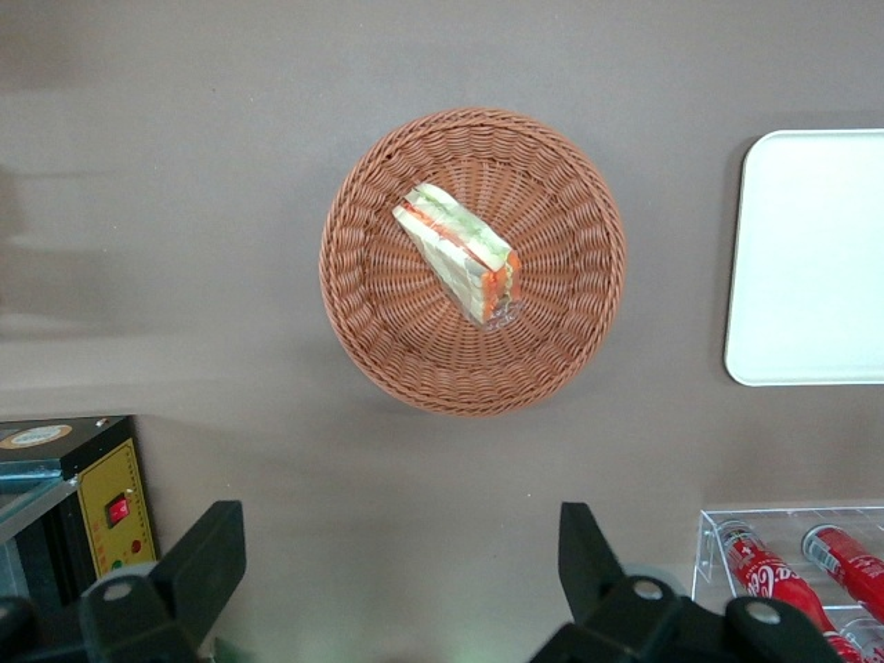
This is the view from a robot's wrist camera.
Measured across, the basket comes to 11.4 inches.
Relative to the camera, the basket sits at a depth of 21.8 inches.
